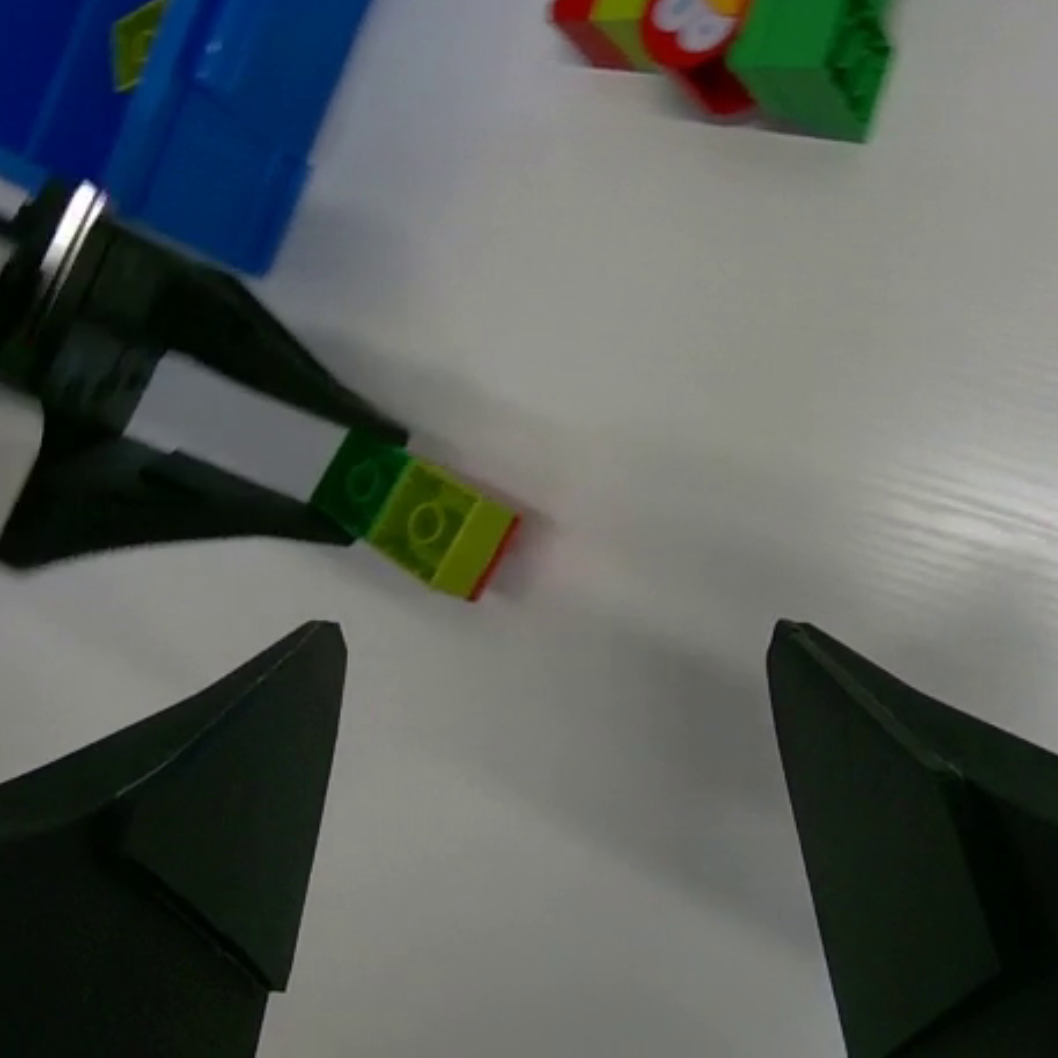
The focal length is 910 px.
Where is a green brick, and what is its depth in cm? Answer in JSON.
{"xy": [362, 478], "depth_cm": 29.9}
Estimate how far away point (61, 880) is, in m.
0.066
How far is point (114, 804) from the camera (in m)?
0.077
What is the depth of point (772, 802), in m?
0.285
